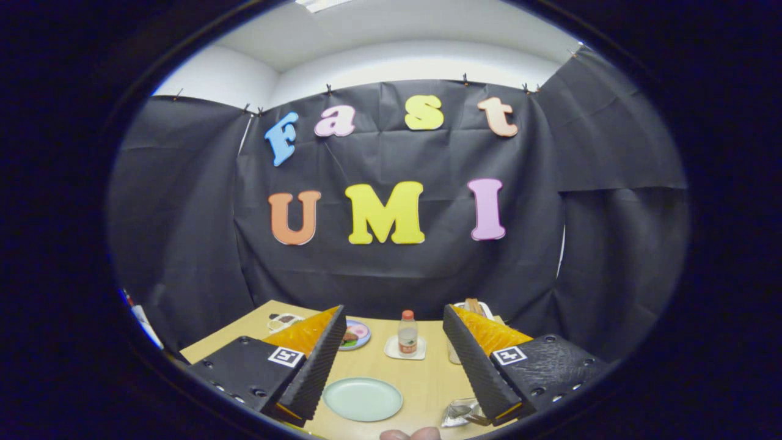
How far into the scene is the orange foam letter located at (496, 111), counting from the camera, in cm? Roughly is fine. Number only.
77
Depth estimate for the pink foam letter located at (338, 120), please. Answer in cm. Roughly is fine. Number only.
89
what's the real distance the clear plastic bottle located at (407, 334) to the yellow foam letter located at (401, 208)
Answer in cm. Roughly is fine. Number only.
59
